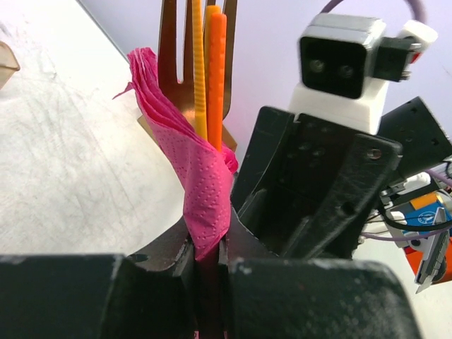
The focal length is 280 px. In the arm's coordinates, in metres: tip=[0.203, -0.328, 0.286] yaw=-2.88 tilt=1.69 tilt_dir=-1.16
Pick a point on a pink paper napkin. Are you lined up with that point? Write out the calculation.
Pink paper napkin: at (205, 169)
Where the gripper would land, going straight down: (3, 328)
Error right in the picture ≈ -0.037 m, ignoring height (the point only appears right of the landing spot because of the viewpoint)
Error up in the picture ≈ -0.030 m, ignoring height (the point only appears above the landing spot because of the viewpoint)
Picture right, in the arm's axes = (cos(yaw), sin(yaw)) = (cos(-2.88), sin(-2.88)) = (-0.966, -0.259)
Picture up, in the arm's axes = (-sin(yaw), cos(yaw)) = (0.259, -0.966)
Move = error right * picture right + error up * picture up = -0.037 * (-0.966, -0.259) + (-0.030) * (0.259, -0.966) = (0.028, 0.039) m
Target = tip + move = (0.203, -0.328) + (0.028, 0.039) = (0.231, -0.289) m
Length of the move = sqrt(0.028^2 + 0.039^2) = 0.048 m
Lined up (within 0.02 m)? 0.048 >= 0.02, so no
